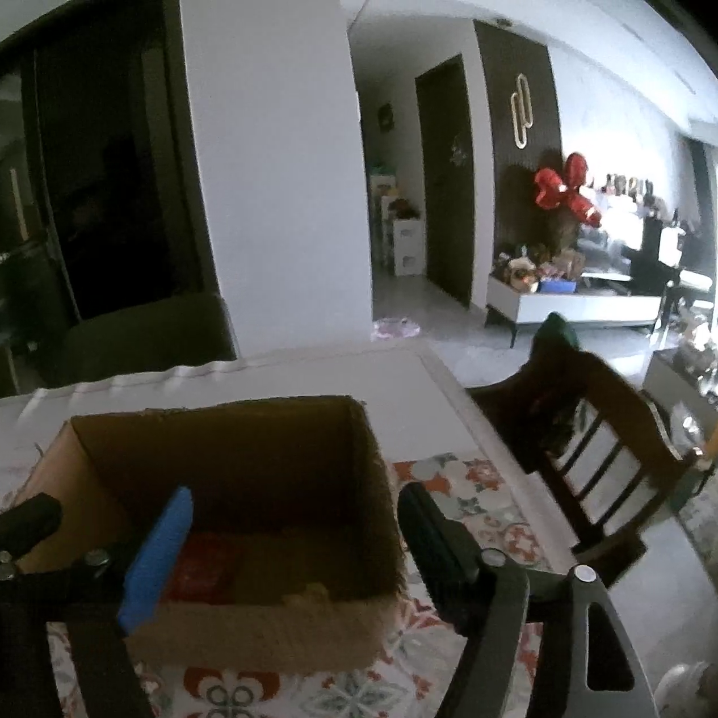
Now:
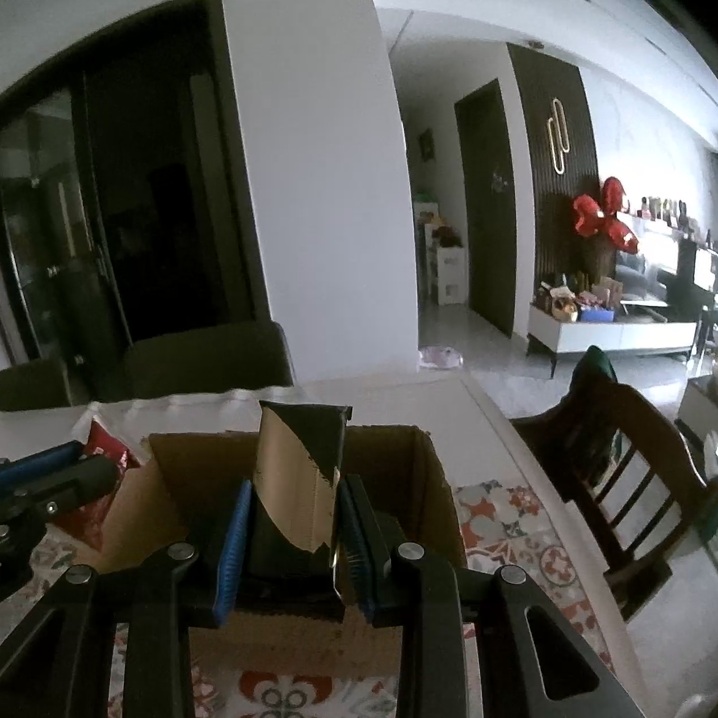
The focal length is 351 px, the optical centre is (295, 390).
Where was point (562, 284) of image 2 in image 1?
[522, 255]
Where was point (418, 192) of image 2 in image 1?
[374, 165]
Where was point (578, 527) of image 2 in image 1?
[543, 501]
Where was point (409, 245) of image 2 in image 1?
[362, 215]
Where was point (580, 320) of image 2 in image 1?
[540, 292]
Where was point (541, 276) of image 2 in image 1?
[500, 248]
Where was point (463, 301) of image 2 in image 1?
[420, 272]
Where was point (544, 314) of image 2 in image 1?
[503, 285]
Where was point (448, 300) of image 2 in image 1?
[404, 271]
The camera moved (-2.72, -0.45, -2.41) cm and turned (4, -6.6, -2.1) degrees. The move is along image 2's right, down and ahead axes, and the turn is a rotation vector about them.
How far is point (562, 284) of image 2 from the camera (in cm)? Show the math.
Same point in image 1: (522, 255)
Lens distortion: too large to triangulate
Estimated depth ~ 176.5 cm
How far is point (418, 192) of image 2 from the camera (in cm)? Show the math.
Same point in image 1: (374, 165)
Lens distortion: too large to triangulate
Estimated depth ~ 345.5 cm
